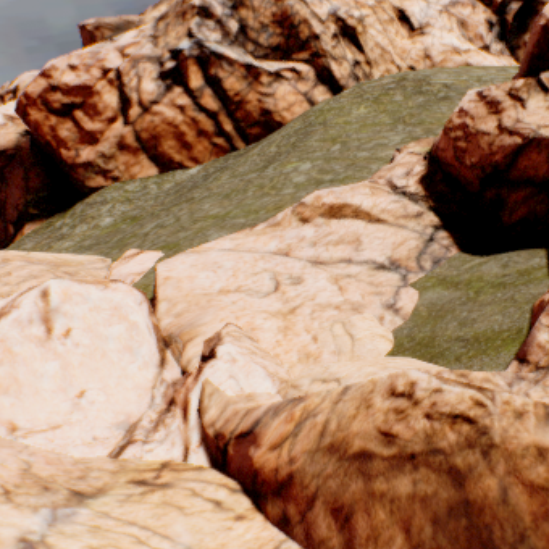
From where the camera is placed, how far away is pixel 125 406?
1024cm

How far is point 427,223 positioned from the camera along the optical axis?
1555 centimetres

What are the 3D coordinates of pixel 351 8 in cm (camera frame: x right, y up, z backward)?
(660, 2273, -4251)

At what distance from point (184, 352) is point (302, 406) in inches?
154

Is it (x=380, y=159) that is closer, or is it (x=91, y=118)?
(x=380, y=159)

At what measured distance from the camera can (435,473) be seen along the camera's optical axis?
227 inches

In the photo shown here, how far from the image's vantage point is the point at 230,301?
524 inches

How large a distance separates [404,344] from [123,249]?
18.5 metres

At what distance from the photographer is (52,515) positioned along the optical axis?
6.91 meters

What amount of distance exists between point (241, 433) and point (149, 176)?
36910mm

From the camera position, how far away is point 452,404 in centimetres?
624

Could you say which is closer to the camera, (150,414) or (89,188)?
(150,414)

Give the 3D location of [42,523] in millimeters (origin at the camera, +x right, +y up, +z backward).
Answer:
(-2587, -2852, -6696)

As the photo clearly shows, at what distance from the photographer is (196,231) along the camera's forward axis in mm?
22568

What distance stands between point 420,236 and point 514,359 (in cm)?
768

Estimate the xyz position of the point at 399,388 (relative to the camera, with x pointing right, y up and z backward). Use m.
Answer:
(1.76, -1.57, -7.07)

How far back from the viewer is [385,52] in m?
44.2

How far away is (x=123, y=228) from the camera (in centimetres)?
3316

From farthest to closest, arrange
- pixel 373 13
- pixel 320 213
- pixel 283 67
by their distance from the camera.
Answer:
pixel 373 13, pixel 283 67, pixel 320 213

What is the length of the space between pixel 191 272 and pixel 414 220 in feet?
22.5

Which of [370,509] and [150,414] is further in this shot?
[150,414]

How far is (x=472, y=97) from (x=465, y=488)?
44.8ft

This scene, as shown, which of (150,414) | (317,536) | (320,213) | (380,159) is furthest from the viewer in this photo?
(380,159)
